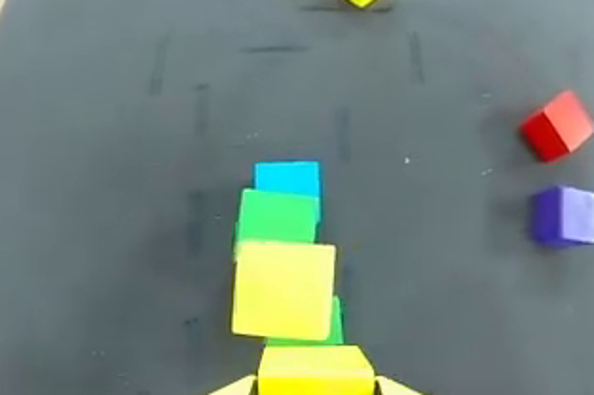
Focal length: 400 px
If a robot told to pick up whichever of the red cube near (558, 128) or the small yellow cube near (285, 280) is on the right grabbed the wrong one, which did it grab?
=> The small yellow cube
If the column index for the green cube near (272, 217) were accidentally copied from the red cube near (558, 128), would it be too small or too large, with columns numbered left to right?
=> Too large
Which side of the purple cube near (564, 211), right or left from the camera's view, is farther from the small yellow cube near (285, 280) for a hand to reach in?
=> Right
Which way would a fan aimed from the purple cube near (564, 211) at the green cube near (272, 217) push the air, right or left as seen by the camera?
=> Left
